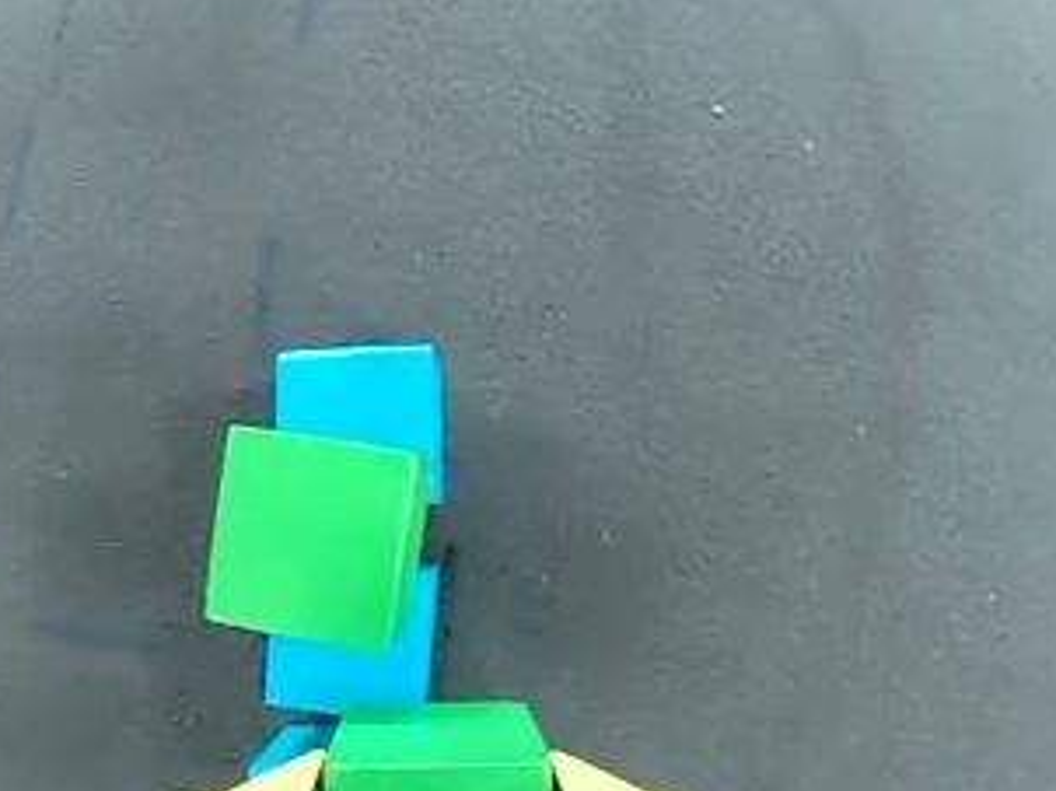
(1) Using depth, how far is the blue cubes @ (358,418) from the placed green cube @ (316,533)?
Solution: The distance is about 1.4 inches.
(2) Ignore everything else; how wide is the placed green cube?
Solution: Somewhere near 1.2 inches.
